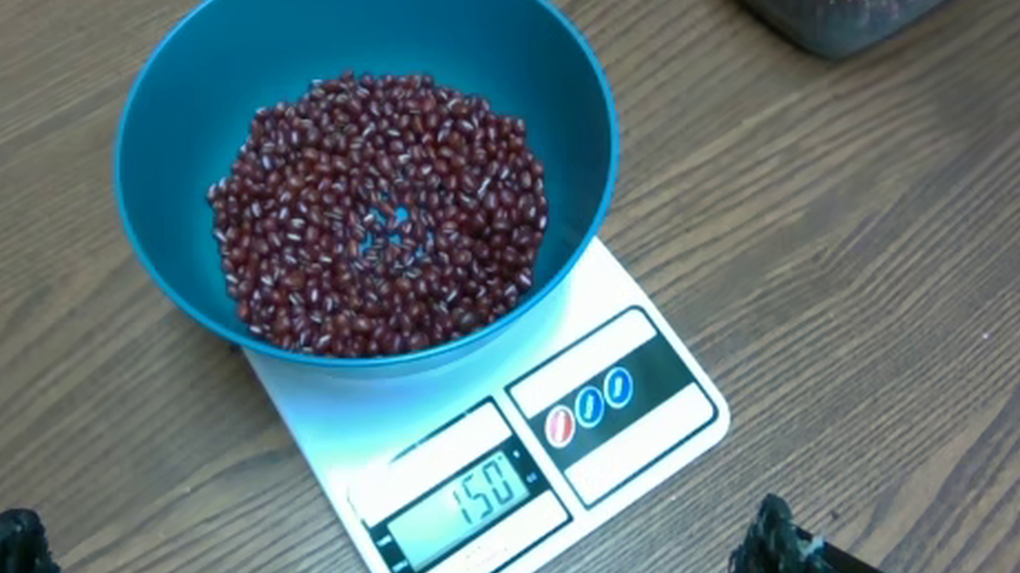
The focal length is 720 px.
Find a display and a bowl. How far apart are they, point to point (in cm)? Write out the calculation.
Display: at (483, 494), depth ~ 27.2 cm
Bowl: at (381, 9), depth ~ 29.0 cm
Difference across the image ~ 19.5 cm
Depth difference = 29.0 - 27.2 = 1.8 cm
Distance = sqrt(difference across the image**2 + depth difference**2) = sqrt(19.5**2 + 1.8**2) = 19.6 cm
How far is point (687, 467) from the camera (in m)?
0.289
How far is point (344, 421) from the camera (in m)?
0.282
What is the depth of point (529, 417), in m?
0.281
